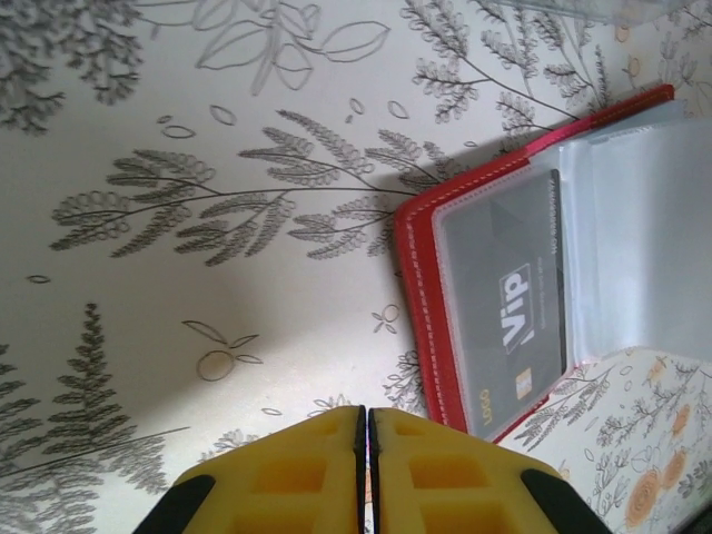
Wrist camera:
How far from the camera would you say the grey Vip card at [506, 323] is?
approximately 14.7 centimetres

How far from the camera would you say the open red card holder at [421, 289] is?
approximately 12.3 centimetres

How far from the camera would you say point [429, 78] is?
approximately 12.2 centimetres

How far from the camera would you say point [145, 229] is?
approximately 9.1 centimetres

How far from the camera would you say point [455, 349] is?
approximately 13.5 centimetres

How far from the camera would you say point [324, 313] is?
approximately 11.8 centimetres

